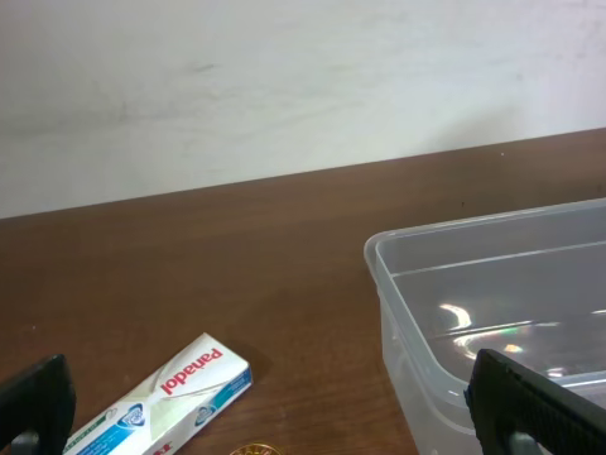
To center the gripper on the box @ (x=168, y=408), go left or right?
left
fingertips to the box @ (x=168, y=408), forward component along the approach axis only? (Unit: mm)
109 mm
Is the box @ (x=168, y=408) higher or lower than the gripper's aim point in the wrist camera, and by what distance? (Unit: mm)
down by 141 mm
